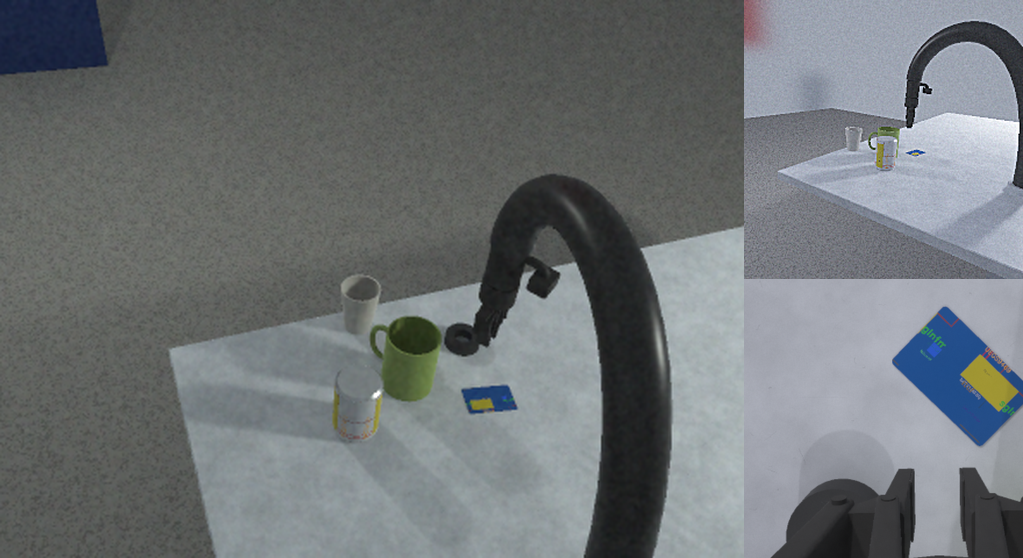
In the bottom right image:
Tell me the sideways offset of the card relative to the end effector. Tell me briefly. Around 1.8 cm to the right.
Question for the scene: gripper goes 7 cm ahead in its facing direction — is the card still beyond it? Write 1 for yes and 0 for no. 1
